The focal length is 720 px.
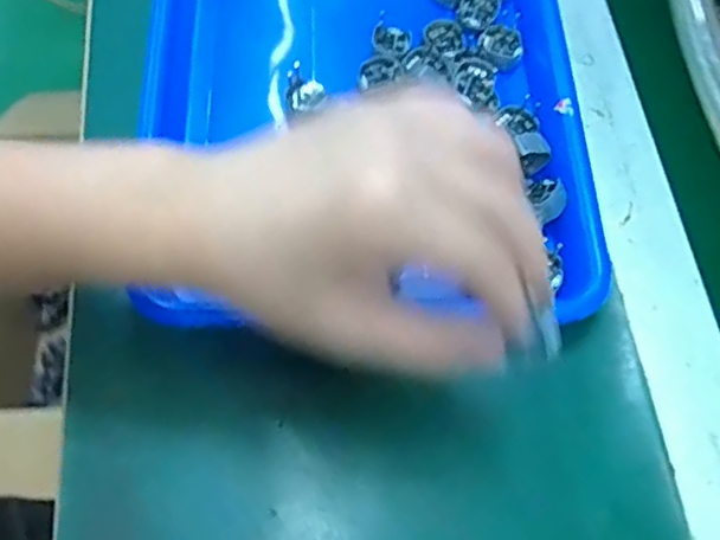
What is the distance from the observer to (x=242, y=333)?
1.237ft

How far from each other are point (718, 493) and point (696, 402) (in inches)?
1.81

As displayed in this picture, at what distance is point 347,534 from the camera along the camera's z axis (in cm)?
36.5

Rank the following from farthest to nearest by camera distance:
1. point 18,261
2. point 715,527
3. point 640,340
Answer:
point 640,340
point 715,527
point 18,261

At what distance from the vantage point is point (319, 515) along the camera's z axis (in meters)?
0.37

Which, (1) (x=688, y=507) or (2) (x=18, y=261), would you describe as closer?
(2) (x=18, y=261)

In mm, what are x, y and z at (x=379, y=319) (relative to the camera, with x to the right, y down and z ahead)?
(7, 18, 272)

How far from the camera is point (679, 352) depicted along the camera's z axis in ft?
1.28

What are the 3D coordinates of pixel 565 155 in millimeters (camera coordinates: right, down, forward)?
(117, -65, 412)

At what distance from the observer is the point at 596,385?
1.243 ft

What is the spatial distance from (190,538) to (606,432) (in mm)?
217

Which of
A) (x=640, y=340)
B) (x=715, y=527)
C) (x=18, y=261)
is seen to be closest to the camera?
(x=18, y=261)

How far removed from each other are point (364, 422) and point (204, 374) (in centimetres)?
8.7

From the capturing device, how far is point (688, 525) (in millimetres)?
352

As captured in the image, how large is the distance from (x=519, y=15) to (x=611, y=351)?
224 millimetres

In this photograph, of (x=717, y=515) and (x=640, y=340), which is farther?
(x=640, y=340)

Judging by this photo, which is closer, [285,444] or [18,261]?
[18,261]

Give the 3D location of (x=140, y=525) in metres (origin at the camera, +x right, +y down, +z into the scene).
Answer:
(-0.109, 0.126, 0.359)

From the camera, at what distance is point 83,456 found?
356 millimetres

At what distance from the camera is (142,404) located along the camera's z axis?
366 mm

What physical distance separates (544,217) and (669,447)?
135 mm

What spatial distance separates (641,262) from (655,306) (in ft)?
0.09

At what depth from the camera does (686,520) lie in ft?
1.15
